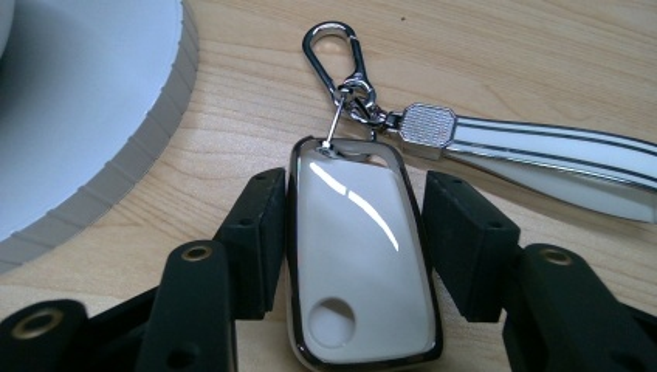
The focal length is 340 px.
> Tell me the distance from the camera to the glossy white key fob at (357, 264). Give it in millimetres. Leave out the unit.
80
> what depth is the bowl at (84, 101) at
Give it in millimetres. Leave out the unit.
110
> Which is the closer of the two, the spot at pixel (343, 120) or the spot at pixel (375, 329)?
spot at pixel (375, 329)
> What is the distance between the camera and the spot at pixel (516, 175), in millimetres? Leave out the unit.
110
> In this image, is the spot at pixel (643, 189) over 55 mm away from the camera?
Yes
